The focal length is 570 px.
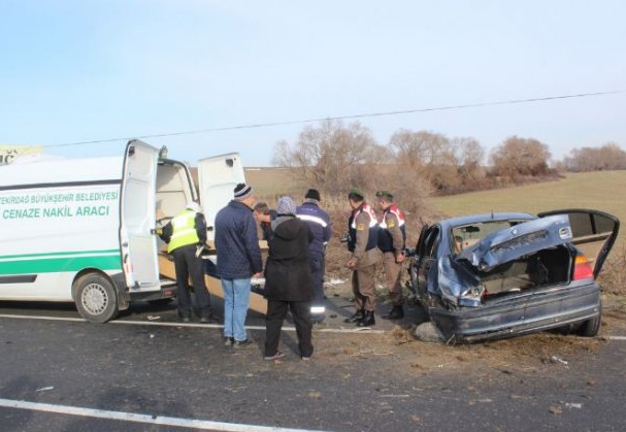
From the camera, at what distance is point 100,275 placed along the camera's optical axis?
780 cm

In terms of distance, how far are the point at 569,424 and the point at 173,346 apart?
170 inches

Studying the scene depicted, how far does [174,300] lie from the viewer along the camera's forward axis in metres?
9.86

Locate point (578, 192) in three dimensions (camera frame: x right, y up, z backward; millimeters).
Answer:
(28537, 2553, -61877)

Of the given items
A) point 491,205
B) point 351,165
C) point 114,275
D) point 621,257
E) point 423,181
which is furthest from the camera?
point 491,205

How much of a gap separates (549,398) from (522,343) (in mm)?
1528

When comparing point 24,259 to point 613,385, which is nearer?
point 613,385

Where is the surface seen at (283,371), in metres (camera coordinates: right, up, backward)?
(-0.29, -1.50, -5.51)

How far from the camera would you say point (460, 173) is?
65295 millimetres

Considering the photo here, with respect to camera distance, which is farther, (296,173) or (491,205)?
(491,205)

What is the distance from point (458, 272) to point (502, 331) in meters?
0.75

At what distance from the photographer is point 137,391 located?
5.08 m

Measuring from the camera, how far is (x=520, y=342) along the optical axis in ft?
19.8

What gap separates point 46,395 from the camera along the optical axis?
16.5 ft

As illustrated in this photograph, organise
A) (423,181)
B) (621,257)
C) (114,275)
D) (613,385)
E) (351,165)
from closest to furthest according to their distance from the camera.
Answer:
1. (613,385)
2. (114,275)
3. (621,257)
4. (423,181)
5. (351,165)

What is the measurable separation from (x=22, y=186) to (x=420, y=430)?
679 centimetres

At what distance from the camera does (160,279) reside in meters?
8.23

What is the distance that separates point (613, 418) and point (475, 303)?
5.64 ft

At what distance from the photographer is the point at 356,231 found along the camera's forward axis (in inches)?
290

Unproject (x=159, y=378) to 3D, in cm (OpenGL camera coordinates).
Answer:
(-146, -155, -542)

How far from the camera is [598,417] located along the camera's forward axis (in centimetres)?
410

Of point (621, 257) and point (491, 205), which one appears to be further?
point (491, 205)

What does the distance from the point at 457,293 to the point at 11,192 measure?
643 cm
